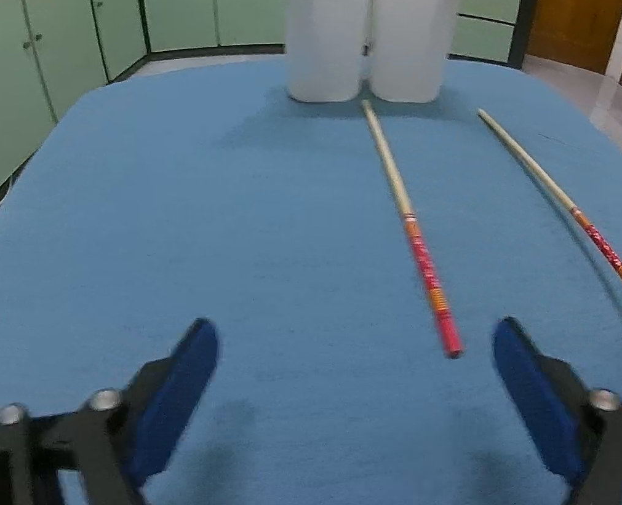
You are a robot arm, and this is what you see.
distance from camera to the spot at x=448, y=110? Roughly is fine.
31 centimetres.

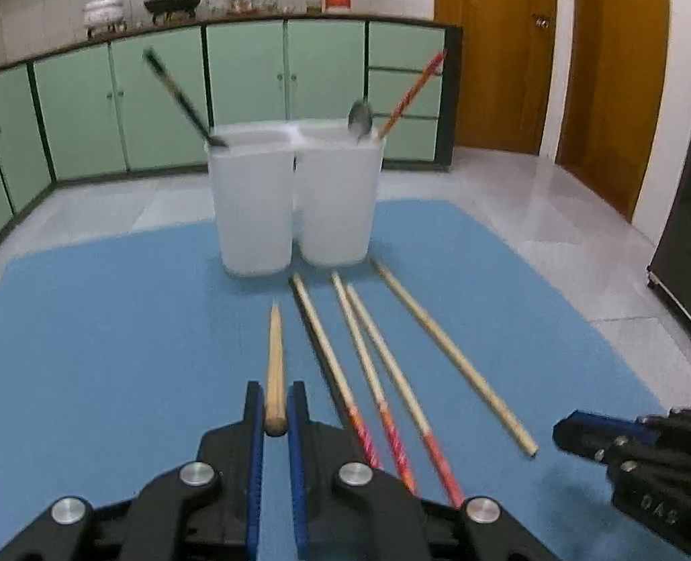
distance from camera to the spot at x=219, y=56? Roughly is fine.
161 centimetres.

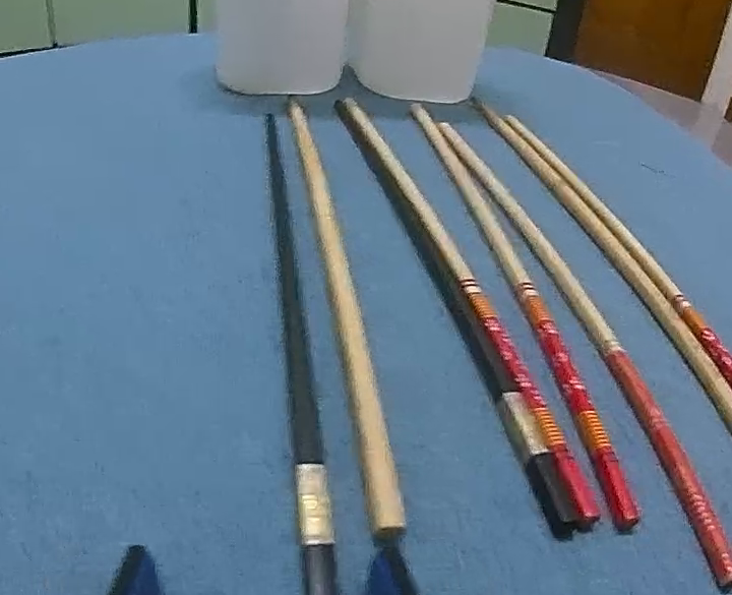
distance from camera to the spot at x=569, y=306? Roughly is fine.
21 centimetres.

